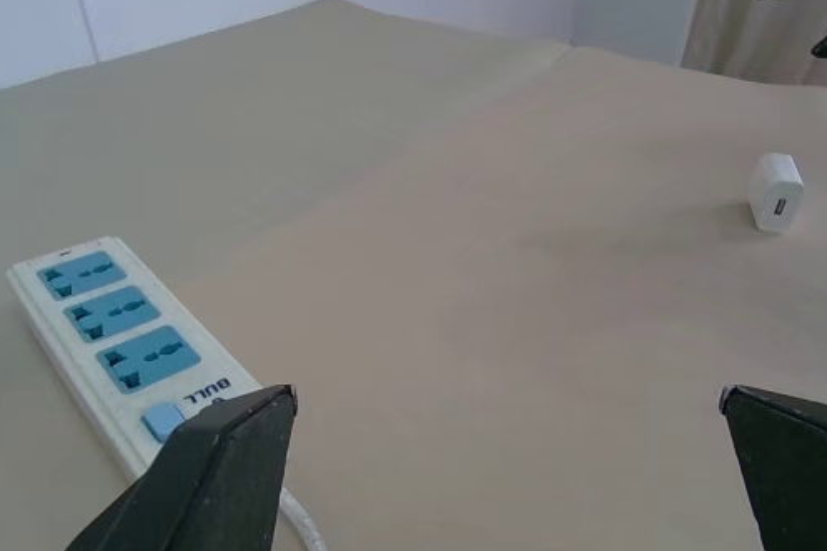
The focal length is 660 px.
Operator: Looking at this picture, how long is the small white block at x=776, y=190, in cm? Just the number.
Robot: 5.5
